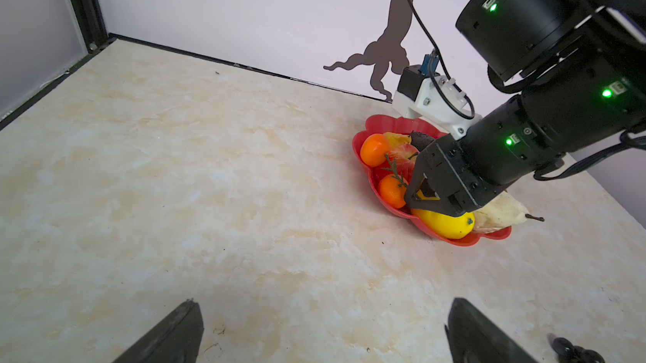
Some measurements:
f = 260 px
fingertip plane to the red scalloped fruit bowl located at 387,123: 38.3 cm
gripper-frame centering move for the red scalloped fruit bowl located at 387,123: right by 11.9 cm, down by 5.1 cm
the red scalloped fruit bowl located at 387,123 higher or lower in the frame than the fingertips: higher
